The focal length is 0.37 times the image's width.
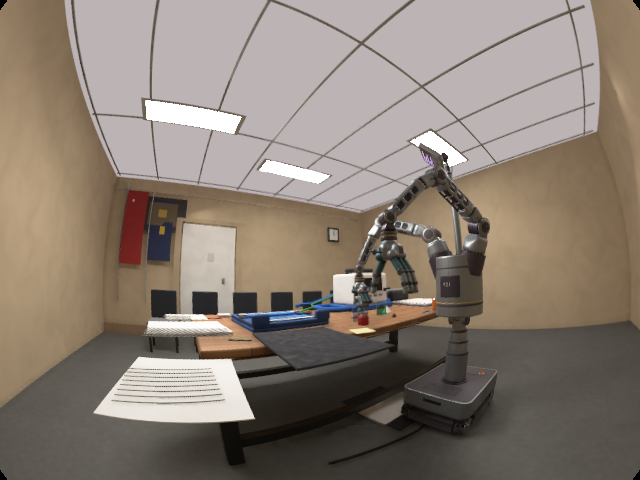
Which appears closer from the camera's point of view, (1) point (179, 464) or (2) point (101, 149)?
(1) point (179, 464)

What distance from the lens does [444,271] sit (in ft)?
4.61

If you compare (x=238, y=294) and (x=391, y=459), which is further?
(x=238, y=294)

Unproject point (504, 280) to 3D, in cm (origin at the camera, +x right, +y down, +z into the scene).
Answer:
(323.4, 71.0, 324.6)

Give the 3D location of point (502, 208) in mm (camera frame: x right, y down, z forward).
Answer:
(3278, -566, 3364)

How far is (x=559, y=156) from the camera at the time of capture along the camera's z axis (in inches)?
91.96

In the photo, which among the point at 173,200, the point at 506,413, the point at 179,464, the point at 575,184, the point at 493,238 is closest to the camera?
the point at 179,464

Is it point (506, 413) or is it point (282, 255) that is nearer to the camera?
point (506, 413)

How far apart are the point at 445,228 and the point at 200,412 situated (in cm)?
497.2

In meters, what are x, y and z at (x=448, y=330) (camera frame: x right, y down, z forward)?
(2.453, 1.728, 3.852)

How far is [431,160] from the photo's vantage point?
1710 millimetres

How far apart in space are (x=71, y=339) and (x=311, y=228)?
5290 mm

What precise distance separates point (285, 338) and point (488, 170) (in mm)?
4552

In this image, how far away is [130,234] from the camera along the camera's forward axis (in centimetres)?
340.6

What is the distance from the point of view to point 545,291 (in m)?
2.55

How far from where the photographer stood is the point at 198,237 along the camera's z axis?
4.16 meters

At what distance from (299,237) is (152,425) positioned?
187.60 inches

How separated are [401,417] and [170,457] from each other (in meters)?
1.56

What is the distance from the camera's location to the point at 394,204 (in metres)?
1.13

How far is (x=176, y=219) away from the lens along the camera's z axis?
395.6 cm

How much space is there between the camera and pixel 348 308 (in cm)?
228.7

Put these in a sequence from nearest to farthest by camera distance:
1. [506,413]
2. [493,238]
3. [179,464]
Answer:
[179,464]
[506,413]
[493,238]

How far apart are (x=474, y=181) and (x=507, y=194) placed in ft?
2.48
